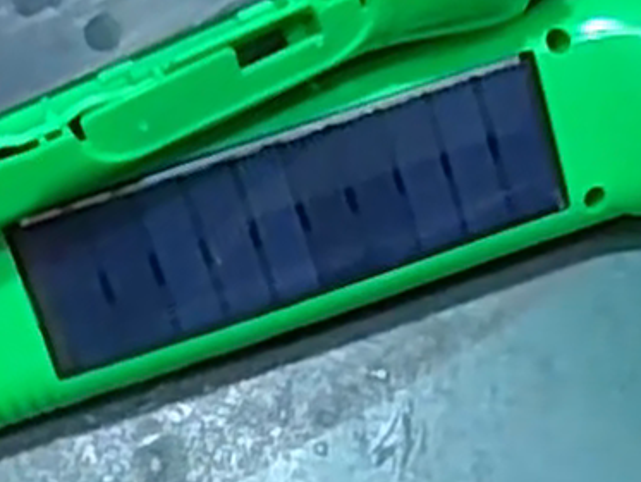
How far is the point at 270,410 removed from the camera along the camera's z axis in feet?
0.81

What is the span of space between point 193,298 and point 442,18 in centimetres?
6.3

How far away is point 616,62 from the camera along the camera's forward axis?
234 mm

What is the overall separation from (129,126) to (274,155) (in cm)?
3.0

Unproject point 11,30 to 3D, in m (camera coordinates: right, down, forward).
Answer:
(-0.052, -0.035, 0.225)

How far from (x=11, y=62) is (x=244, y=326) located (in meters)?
0.06

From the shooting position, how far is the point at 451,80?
231 mm

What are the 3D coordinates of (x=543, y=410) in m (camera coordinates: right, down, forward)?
(0.042, 0.032, 0.246)

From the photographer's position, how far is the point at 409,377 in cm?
24.8

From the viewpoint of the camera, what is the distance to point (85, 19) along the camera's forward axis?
226 mm

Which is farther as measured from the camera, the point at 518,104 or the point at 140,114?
the point at 518,104

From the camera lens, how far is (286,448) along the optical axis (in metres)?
0.24

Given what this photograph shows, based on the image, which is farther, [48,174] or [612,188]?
[612,188]

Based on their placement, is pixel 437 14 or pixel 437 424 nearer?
pixel 437 14

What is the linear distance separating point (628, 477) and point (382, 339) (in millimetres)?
52

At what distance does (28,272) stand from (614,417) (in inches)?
4.32

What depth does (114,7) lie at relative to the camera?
0.23 m

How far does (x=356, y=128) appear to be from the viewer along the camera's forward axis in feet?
0.75

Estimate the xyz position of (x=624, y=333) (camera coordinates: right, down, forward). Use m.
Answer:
(0.058, 0.017, 0.251)

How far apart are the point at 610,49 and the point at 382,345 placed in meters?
0.07

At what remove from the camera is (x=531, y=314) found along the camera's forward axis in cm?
25.1
